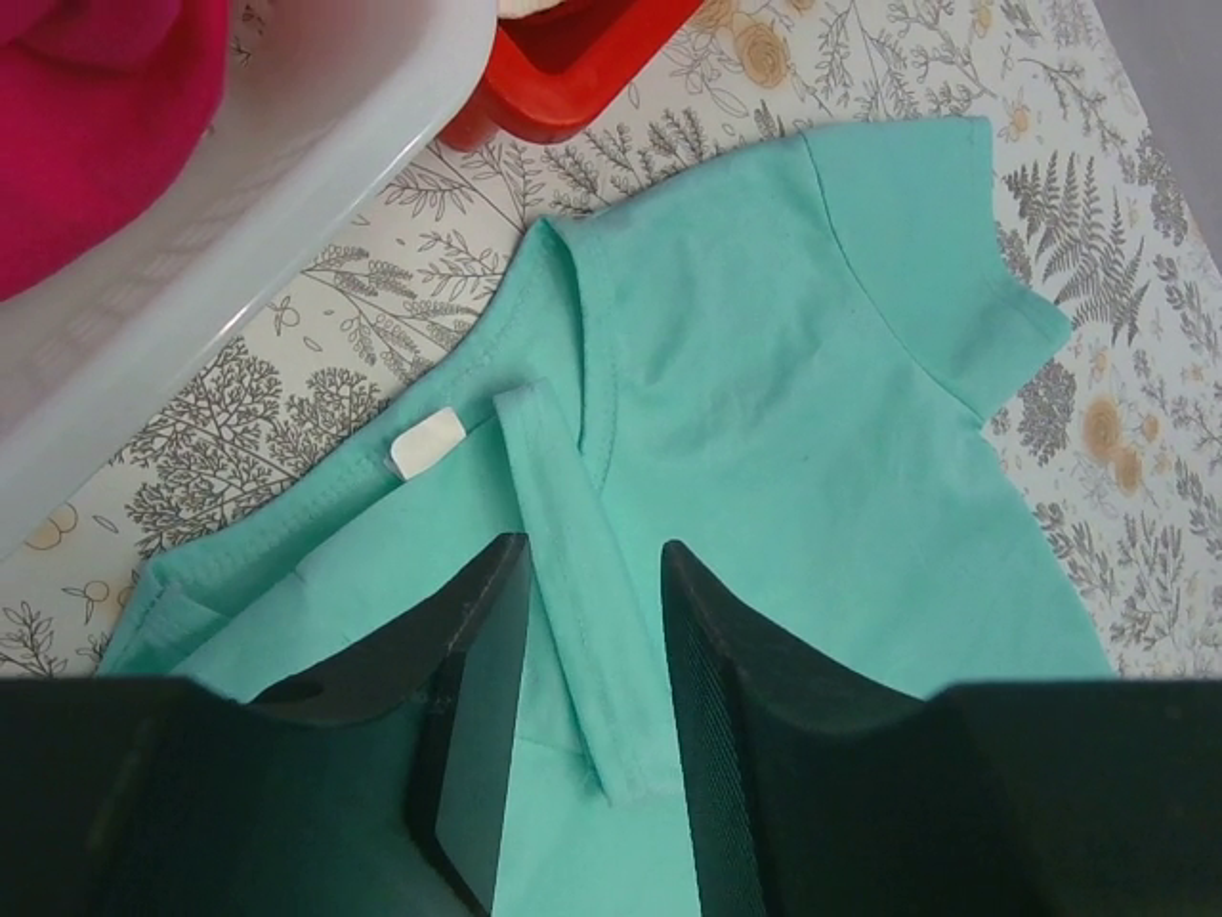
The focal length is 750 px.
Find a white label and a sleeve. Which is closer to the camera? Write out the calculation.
White label: pixel (426, 444), depth ≈ 25.2 cm
Sleeve: pixel (905, 186), depth ≈ 36.6 cm
Comparison: 25.2 < 36.6
Closer: white label
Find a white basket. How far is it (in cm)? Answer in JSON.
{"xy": [350, 85], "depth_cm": 16.1}
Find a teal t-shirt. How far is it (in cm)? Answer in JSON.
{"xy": [753, 363], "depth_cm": 32.6}
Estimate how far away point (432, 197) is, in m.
0.258
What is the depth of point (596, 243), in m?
0.283
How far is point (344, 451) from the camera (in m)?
0.246
